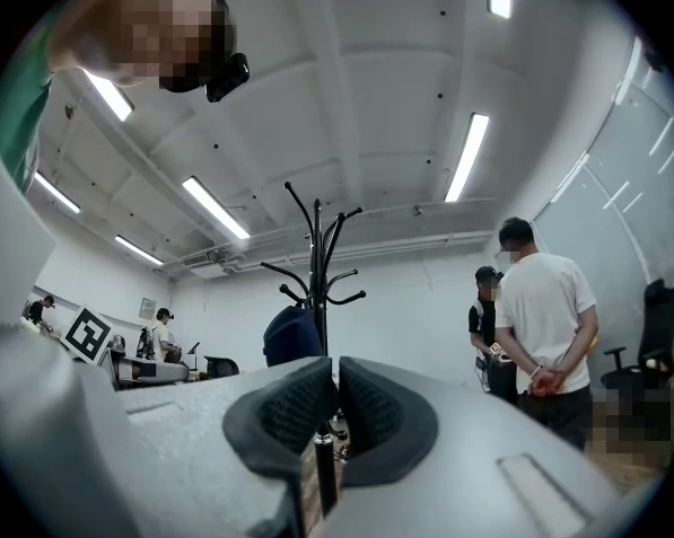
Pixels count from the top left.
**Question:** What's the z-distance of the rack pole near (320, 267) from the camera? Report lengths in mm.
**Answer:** 508 millimetres

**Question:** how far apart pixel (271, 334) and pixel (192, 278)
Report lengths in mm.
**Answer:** 5768 millimetres

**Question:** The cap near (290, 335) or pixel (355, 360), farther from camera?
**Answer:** The cap near (290, 335)

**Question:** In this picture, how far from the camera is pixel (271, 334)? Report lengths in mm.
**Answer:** 327 millimetres

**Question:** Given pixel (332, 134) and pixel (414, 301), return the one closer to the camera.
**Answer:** Pixel (332, 134)

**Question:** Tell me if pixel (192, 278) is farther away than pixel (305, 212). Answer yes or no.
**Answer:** Yes

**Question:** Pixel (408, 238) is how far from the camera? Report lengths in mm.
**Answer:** 2853 millimetres

